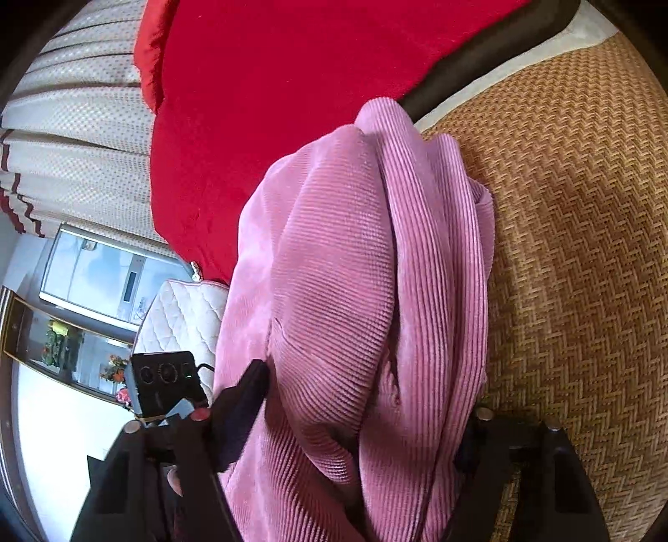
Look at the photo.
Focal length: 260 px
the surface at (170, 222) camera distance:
78 cm
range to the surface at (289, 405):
9 cm
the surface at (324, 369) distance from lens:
9 cm
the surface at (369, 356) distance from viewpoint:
9 cm
